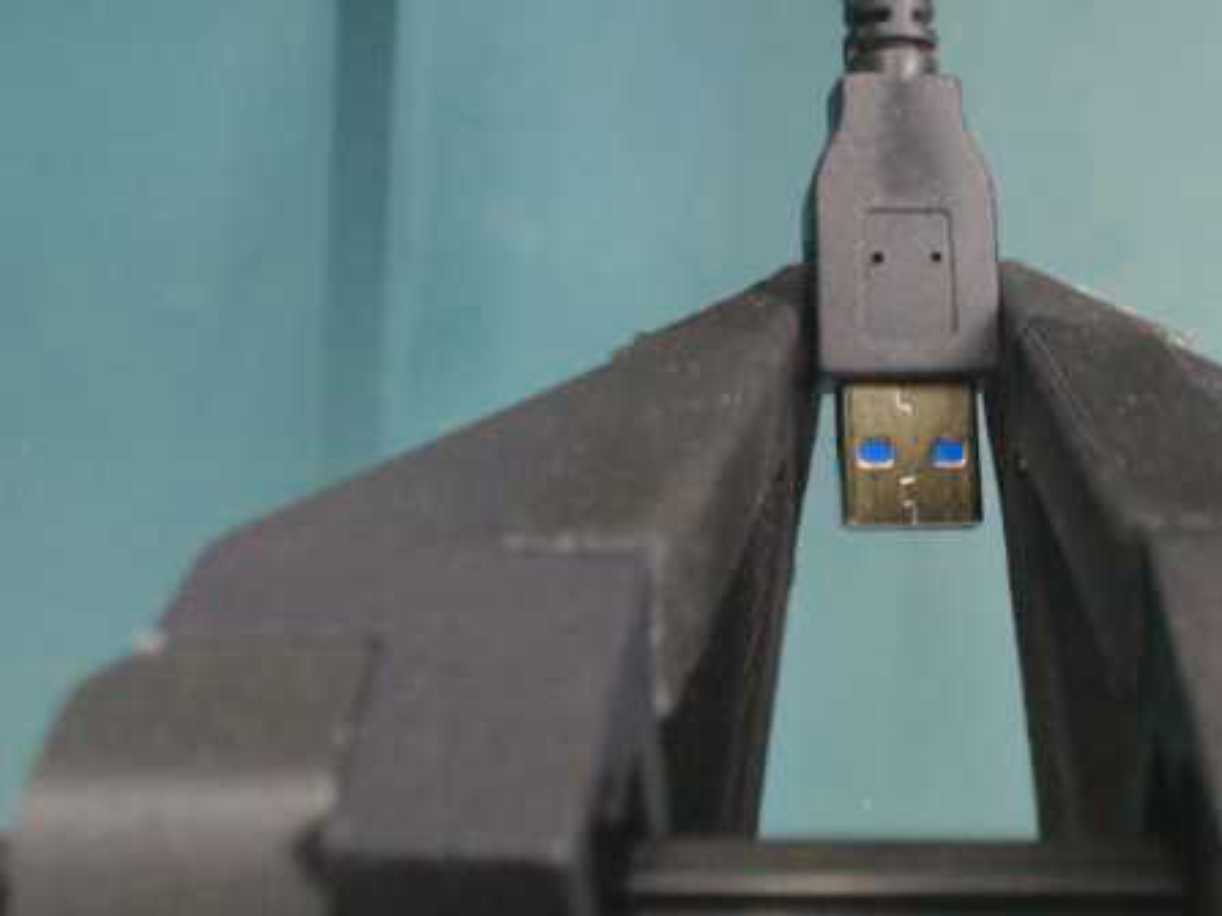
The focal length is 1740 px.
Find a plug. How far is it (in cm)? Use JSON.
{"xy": [908, 455], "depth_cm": 13.1}
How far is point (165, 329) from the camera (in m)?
0.208
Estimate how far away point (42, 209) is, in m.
0.204
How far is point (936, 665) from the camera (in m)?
0.232
